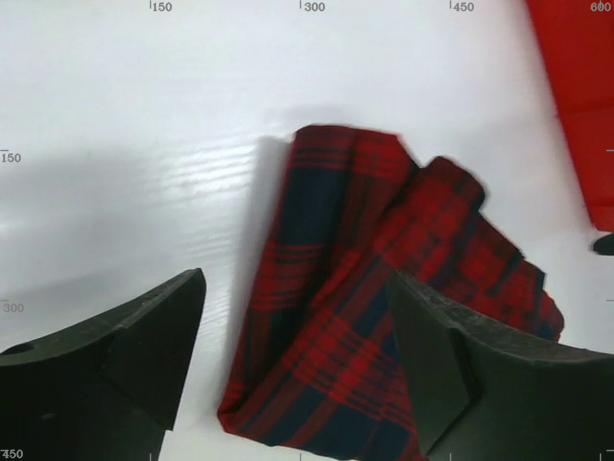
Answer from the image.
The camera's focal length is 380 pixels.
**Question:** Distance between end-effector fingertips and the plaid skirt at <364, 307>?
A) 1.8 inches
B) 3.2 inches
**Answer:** B

